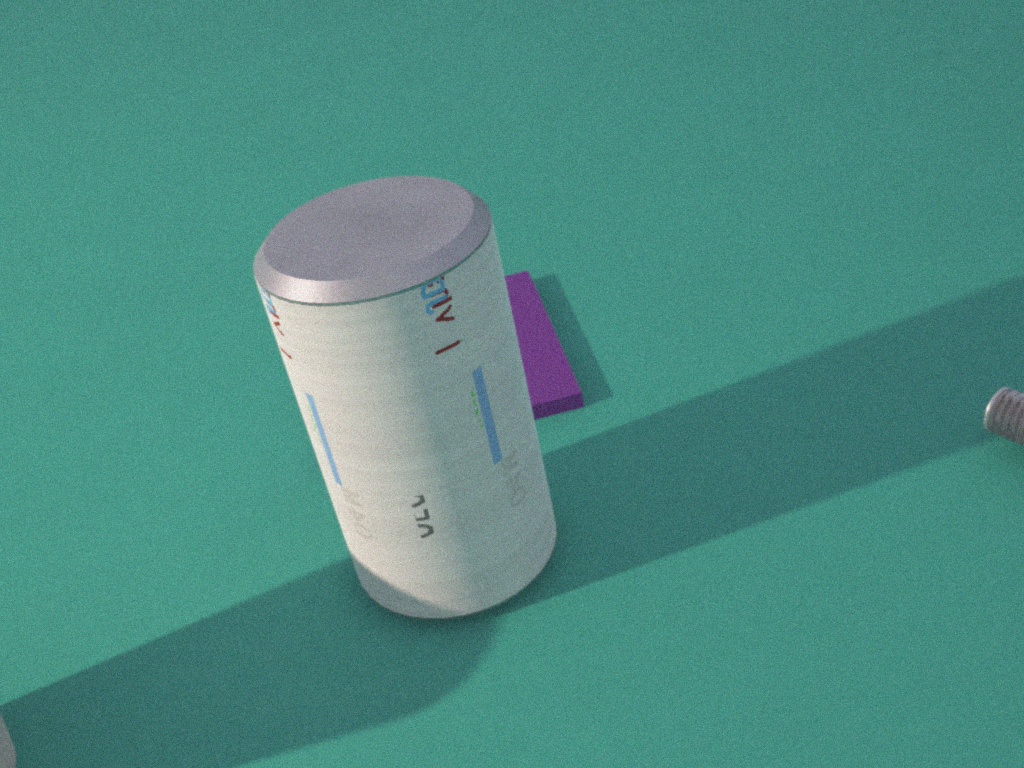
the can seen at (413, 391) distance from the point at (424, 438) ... 16mm
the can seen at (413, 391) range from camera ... 316mm
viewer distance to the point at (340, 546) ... 406mm
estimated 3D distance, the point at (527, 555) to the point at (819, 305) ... 180mm
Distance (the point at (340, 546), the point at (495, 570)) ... 72mm
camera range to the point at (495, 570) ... 357mm
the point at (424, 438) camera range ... 325mm
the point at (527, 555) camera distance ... 364mm
